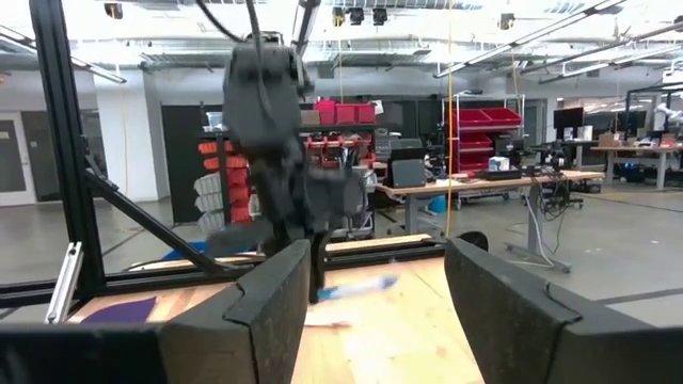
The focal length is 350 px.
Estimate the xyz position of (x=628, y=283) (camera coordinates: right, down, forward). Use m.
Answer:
(2.049, 0.645, 2.450)

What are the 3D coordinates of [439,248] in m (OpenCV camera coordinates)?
(0.212, 0.120, 0.759)

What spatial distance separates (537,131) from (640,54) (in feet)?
6.108

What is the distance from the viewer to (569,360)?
55mm

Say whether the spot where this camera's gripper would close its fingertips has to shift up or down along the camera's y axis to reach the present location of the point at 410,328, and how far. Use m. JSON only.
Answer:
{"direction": "down", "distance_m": 0.170}

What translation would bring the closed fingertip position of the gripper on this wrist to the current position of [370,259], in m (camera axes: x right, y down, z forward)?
(0.048, 0.121, 0.618)

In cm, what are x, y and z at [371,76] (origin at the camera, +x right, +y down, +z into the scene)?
(44.4, -180.0, 528.5)

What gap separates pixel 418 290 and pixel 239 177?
6.906 ft

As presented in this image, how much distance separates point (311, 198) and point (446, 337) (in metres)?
0.273

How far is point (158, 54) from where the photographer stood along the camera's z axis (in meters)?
4.991

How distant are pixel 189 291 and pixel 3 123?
19.626ft

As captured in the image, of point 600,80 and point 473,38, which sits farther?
point 600,80

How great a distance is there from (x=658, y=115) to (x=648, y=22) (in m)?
1.348

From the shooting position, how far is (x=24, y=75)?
15.302 feet

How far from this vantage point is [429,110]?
5.115 meters

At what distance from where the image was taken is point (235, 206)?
8.437 feet

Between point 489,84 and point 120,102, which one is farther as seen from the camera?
point 489,84

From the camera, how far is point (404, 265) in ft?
2.355

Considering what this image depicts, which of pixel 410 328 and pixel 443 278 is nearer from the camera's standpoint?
pixel 410 328

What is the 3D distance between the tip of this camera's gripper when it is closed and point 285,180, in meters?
0.241

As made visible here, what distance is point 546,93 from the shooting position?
5329mm

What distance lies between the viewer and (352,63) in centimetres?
522.2

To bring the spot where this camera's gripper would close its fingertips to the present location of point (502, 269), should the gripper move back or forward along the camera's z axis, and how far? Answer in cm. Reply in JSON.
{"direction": "back", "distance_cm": 2.9}

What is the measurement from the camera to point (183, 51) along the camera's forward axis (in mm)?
4952

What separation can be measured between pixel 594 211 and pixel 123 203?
5.264 m

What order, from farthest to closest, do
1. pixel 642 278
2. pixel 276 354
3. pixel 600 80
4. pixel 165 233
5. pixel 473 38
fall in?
pixel 600 80, pixel 473 38, pixel 642 278, pixel 165 233, pixel 276 354

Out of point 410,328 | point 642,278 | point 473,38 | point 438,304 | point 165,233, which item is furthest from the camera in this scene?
point 473,38
